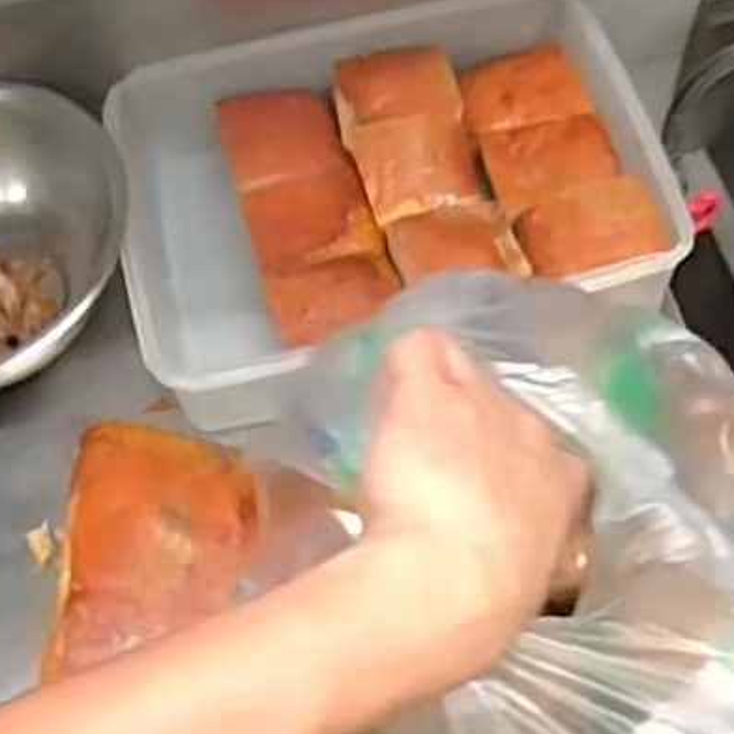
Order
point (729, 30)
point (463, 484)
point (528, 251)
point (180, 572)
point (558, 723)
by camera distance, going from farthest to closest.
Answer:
point (729, 30) → point (528, 251) → point (180, 572) → point (558, 723) → point (463, 484)

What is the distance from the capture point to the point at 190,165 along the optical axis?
0.788 metres

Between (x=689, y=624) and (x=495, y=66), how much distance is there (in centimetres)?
47.2

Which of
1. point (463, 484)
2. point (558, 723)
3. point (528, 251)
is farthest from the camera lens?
point (528, 251)

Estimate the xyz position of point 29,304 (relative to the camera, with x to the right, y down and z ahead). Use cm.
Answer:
(-23.0, -4.3, 75.2)

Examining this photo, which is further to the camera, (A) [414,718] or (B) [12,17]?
(B) [12,17]

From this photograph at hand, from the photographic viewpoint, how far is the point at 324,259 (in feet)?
2.364

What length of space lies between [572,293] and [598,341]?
0.029 meters

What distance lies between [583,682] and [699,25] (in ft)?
2.056

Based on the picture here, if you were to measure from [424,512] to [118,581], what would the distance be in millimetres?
256

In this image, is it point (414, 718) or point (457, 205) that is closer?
point (414, 718)

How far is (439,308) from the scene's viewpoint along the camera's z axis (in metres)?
0.524

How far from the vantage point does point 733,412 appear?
548 mm

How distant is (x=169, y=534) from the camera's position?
22.78 inches

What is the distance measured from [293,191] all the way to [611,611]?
40.2cm

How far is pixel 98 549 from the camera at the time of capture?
574 millimetres

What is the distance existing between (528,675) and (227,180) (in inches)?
17.71

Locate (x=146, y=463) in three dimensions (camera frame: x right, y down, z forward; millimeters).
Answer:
(-121, 53, 609)

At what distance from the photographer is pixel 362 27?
0.783m

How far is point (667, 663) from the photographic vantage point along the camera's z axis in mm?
443

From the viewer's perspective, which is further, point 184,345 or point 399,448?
point 184,345

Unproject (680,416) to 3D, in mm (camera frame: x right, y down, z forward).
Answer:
(156, 25, 545)

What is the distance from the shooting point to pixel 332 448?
18.59 inches
